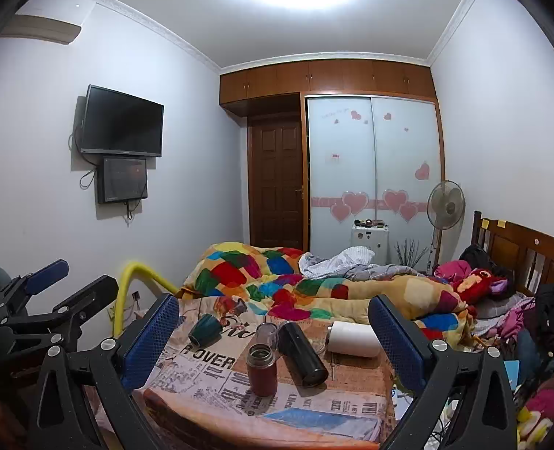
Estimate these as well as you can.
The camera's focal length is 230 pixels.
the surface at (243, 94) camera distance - 7.8 feet
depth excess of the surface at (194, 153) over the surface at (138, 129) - 2.7 feet
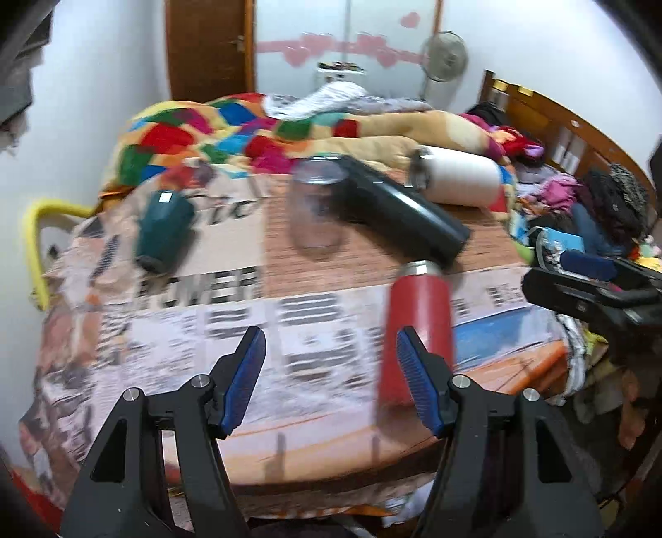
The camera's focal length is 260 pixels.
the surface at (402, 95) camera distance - 6.0 feet
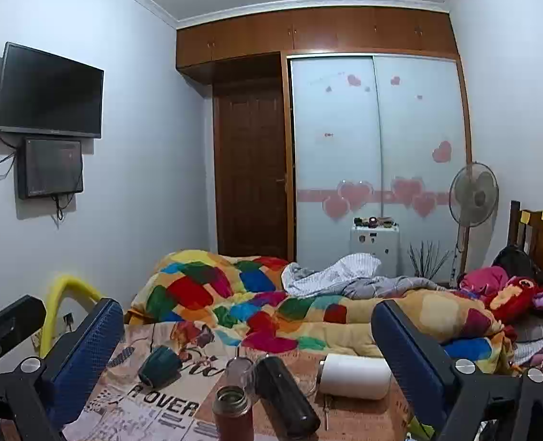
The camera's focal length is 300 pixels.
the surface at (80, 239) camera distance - 4.8 feet
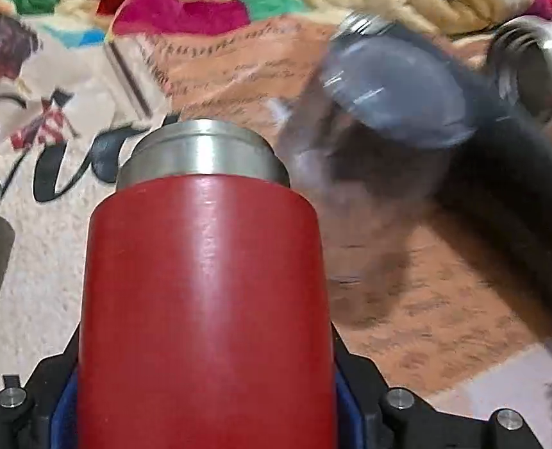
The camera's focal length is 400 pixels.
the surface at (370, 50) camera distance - 0.4 feet
